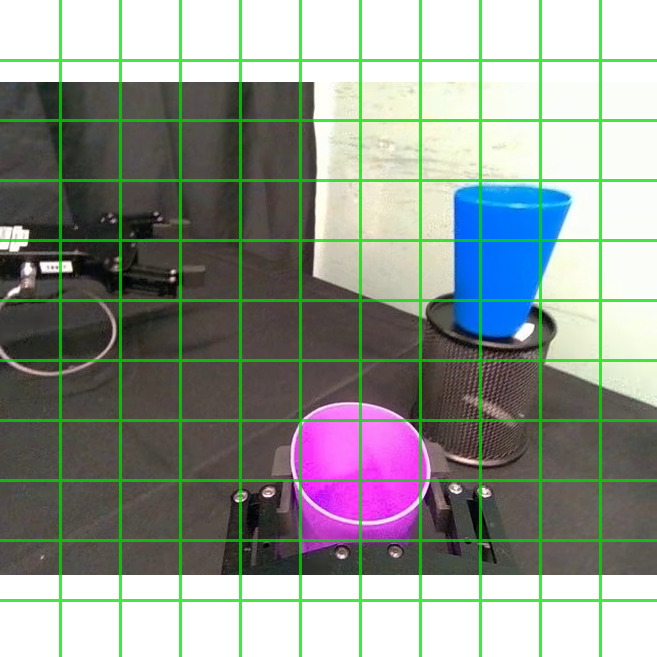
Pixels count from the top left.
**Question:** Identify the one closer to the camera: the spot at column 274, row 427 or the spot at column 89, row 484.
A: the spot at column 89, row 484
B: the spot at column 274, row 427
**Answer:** A

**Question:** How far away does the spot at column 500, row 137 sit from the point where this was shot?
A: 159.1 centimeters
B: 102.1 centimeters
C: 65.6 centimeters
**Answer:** C

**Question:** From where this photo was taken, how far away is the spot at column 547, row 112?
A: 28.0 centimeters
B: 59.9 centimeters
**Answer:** B

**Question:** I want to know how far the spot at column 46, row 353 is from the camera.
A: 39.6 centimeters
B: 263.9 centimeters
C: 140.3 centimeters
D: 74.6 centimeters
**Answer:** A

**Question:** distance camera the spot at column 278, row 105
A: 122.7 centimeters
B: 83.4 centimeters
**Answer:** B

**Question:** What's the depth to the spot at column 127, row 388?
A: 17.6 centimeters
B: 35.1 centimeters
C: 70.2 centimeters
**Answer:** B

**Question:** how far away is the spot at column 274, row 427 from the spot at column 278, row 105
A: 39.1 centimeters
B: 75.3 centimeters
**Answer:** B

